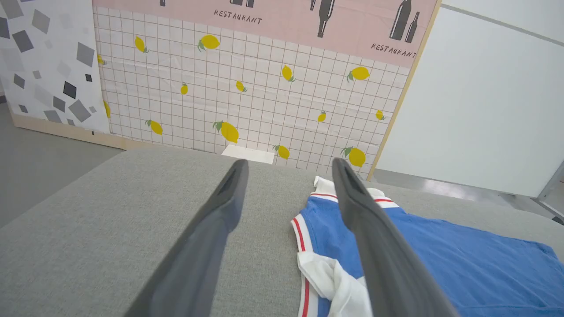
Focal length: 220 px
I need to know which of the tiled lemon-pattern panel seen at <247, 87> and the garment seen at <440, 260> is farther from the camera. Use a full sentence.
Answer:
Between the tiled lemon-pattern panel seen at <247, 87> and the garment seen at <440, 260>, the one lying at greater depth is the tiled lemon-pattern panel.
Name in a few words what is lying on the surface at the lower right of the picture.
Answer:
A blue and white garment
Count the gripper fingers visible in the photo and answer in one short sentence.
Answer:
There are two gripper fingers visible.
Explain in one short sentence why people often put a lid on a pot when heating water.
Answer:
A lid traps heat so the water boils faster.
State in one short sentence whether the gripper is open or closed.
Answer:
The gripper is open.
